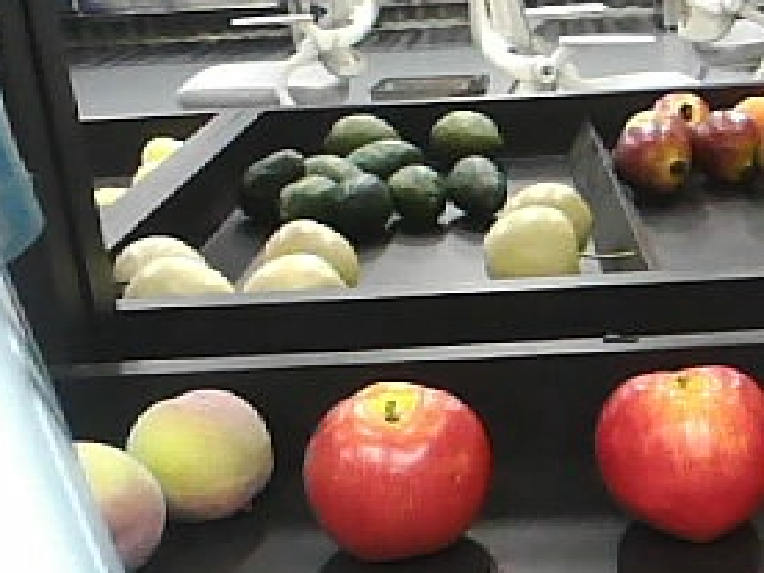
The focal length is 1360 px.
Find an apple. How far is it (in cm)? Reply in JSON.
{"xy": [685, 438], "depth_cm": 69.0}
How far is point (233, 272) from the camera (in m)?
1.196
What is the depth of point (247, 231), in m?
1.326
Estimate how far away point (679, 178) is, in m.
1.339
